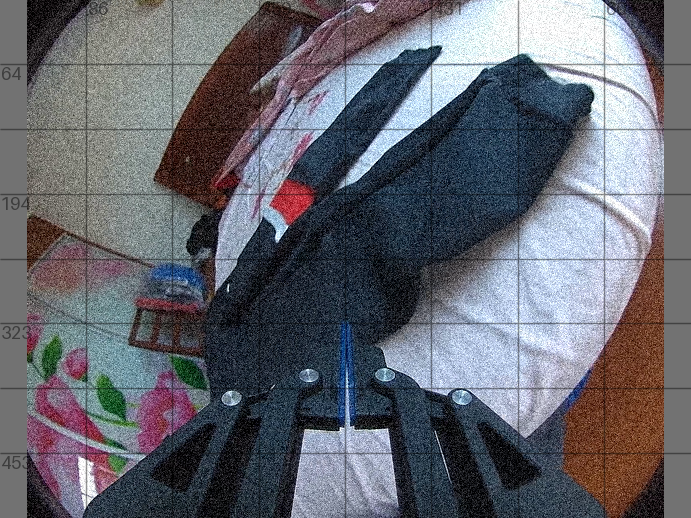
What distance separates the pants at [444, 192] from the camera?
181 millimetres.
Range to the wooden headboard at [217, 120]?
1478 millimetres.
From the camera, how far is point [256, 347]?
386 millimetres.
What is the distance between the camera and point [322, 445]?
219 millimetres.
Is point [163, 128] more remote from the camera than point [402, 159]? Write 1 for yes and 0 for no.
1
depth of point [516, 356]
122 millimetres.
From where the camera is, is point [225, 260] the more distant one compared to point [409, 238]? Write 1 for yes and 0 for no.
1
